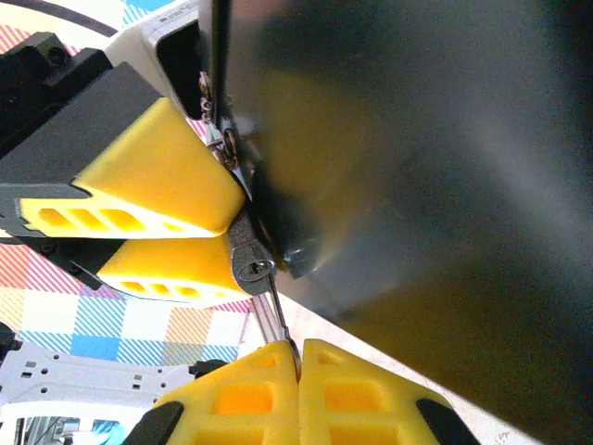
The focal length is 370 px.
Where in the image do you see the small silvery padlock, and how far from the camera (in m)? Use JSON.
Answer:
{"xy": [248, 264], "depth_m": 0.105}

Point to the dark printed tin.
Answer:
[417,167]

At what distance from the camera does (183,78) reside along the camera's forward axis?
160 millimetres

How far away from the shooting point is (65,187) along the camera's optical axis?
3.63 inches

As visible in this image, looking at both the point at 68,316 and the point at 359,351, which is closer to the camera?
the point at 359,351

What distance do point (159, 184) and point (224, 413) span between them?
0.190ft

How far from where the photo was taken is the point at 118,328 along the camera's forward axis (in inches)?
29.01

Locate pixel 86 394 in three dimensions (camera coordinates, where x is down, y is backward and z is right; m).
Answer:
(0.179, -0.379, -0.216)

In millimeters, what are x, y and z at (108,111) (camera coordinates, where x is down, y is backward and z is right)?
(-32, -103, -52)

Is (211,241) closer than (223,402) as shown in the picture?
No

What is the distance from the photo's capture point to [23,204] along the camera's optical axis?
10.0 centimetres

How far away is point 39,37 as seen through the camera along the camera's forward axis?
0.122 m

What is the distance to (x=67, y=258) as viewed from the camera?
0.418 feet

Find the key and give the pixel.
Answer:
(283, 320)

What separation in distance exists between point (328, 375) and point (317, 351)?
0.43 inches

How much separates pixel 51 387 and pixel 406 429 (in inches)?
16.88

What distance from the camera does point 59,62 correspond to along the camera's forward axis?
0.411ft

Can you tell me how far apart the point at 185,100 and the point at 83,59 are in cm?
4.6

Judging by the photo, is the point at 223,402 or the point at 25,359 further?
the point at 25,359

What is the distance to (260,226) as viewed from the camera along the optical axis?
0.371 ft
